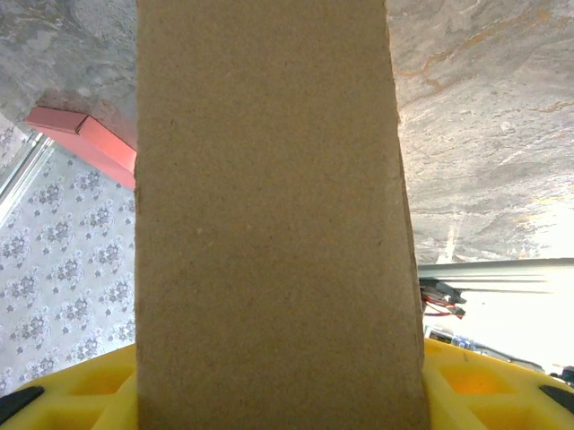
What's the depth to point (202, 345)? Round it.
Looks like 0.06 m.
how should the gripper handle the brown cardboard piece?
Grip gently so it doesn't crush or bend.
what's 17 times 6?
17 times 6 is 102.
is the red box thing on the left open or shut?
It looks shut.
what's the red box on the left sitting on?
It's on the grey marble-look surface, near its edge.
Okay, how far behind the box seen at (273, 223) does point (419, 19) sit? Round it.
0.08 m.
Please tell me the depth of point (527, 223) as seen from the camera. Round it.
That's 0.25 m.
